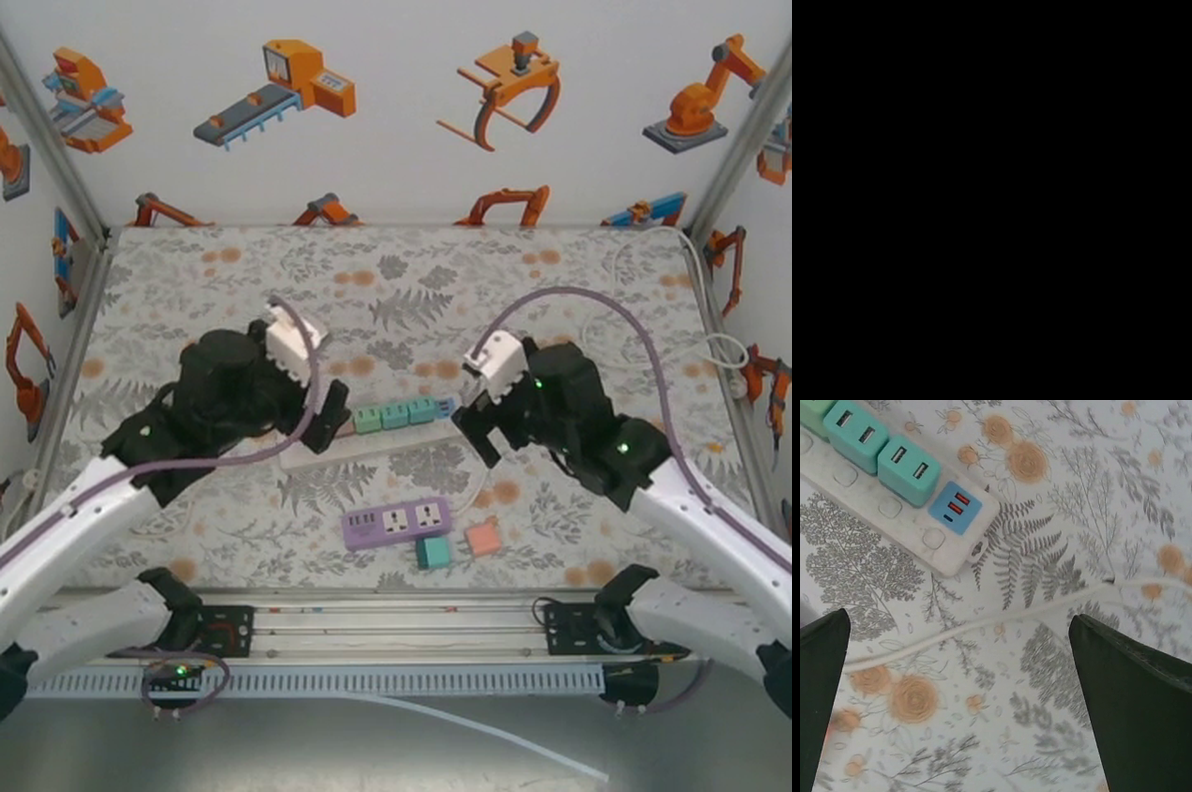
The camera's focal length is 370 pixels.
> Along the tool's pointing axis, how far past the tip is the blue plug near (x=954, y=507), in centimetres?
15.3 cm
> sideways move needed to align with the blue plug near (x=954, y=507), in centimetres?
left: 0.6 cm
